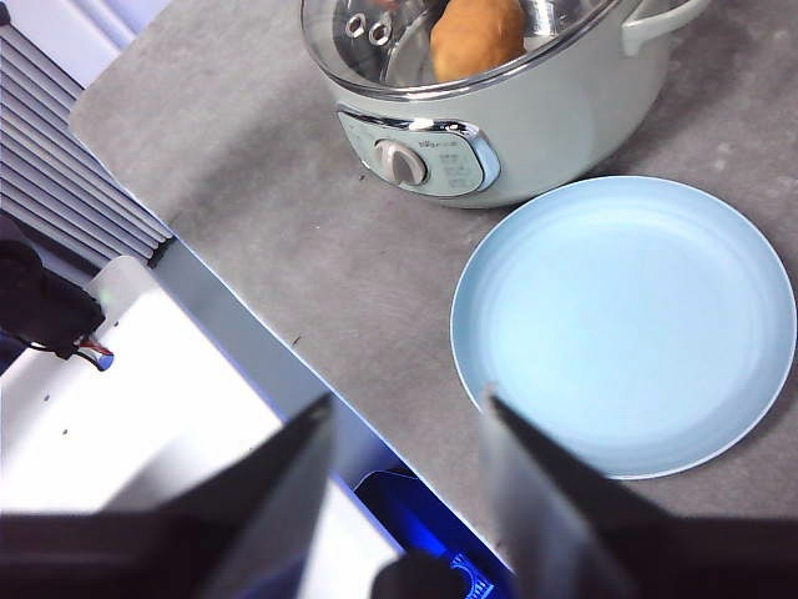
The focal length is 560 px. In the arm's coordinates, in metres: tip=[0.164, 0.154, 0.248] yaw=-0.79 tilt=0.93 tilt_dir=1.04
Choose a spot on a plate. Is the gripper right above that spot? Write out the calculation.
Plate: at (624, 318)
Spot straight below the gripper: (533, 535)
Error right in the image: about 0.072 m
Error up in the image: about 0.126 m
Image right, in the arm's axes = (cos(yaw), sin(yaw)) = (cos(-0.79), sin(-0.79)) = (0.704, -0.710)
Image up, in the arm's axes = (-sin(yaw), cos(yaw)) = (0.710, 0.704)
Move = error right * image right + error up * image up = 0.072 * (0.704, -0.710) + 0.126 * (0.710, 0.704) = (0.140, 0.038) m
New position = tip + move = (0.164, 0.154) + (0.140, 0.038) = (0.304, 0.192) m
Length of the move = sqrt(0.140^2 + 0.038^2) = 0.145 m
Lined up (within 0.02 m)? 0.145 >= 0.02, so no
